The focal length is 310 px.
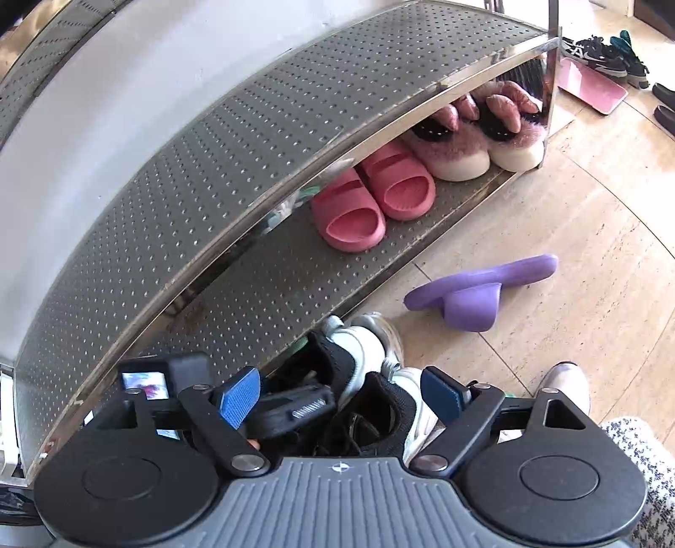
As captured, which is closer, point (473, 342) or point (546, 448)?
point (546, 448)

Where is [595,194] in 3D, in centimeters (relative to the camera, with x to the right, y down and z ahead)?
(49.3, -19.3, 44.2)

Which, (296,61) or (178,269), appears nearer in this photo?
(178,269)

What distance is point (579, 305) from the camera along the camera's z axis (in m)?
0.392

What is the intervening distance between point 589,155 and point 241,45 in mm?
712

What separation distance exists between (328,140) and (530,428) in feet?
0.908

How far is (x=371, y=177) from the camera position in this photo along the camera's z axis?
463 millimetres

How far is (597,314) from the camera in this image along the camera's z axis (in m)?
0.376

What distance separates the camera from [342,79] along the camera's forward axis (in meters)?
0.306

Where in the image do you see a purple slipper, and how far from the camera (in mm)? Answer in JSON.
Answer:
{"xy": [473, 295], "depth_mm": 377}

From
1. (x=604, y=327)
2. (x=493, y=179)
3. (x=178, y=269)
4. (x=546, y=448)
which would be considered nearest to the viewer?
(x=546, y=448)

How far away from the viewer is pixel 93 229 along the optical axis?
0.397 metres

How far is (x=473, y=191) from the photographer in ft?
1.553

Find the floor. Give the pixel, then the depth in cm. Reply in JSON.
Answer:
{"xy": [549, 337], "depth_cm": 39.2}

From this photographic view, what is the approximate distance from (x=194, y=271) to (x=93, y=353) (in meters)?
0.186

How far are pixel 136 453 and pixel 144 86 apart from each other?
1.710 feet

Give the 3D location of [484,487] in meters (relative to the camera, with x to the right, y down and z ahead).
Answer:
(0.026, 0.036, 0.045)

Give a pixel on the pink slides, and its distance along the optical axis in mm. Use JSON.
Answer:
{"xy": [371, 198], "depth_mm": 469}

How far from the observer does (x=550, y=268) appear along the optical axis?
37.1 centimetres

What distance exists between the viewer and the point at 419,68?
0.905 ft
